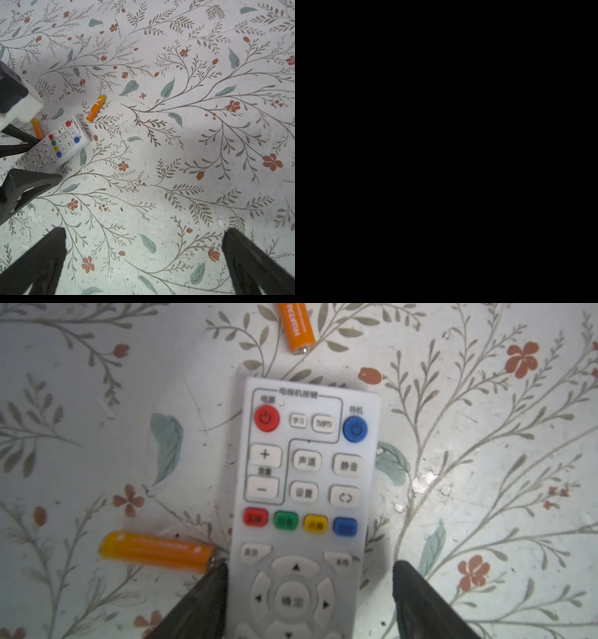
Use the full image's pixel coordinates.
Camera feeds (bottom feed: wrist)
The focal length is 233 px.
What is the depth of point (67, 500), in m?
0.099
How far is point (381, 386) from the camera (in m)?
0.096
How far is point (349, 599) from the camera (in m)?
0.085
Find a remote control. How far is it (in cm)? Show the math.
Location: (304, 487)
Edges: (233, 514), (366, 526)
Size in pixels = sqrt((366 - 233)^2 + (526 - 514)^2) = 134 px
True size: about 4.7 cm
Distance = focal length * true size / size in pixels = 233 * 4.7 / 134 = 8.2 cm
